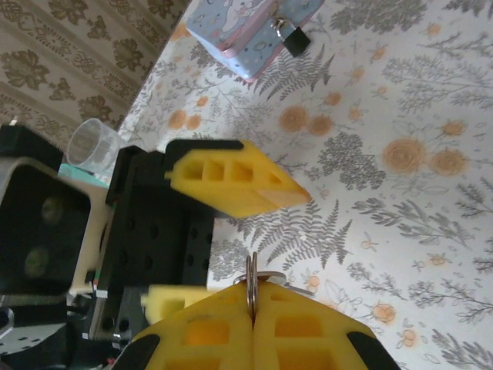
The real-world width of the padlock is close to 29 mm.
The object referred to as the padlock is roughly 58 mm long.
